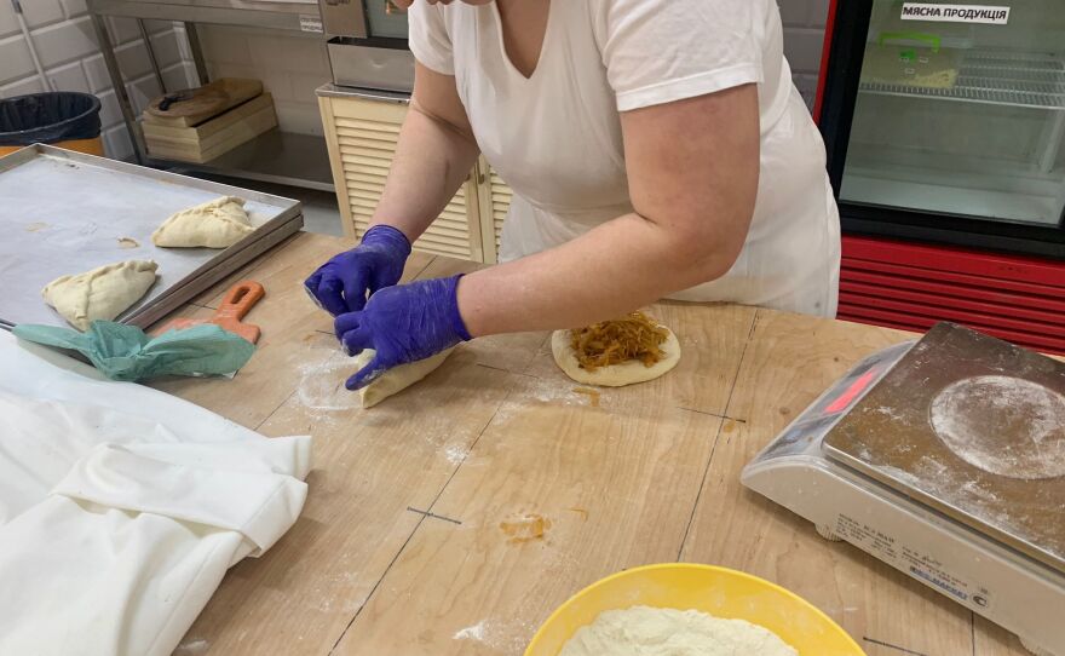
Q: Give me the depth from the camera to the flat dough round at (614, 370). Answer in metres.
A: It's roughly 1.144 m from the lens.
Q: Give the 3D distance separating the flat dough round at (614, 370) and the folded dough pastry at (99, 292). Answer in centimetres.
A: Roughly 63.1 cm in a straight line.
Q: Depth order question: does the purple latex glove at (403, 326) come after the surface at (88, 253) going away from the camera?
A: no
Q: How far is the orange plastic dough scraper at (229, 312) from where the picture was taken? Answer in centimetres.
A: The camera is 127.4 cm from the orange plastic dough scraper at (229, 312).
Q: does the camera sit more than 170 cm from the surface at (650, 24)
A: no
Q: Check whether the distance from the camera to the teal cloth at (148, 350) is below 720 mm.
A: no
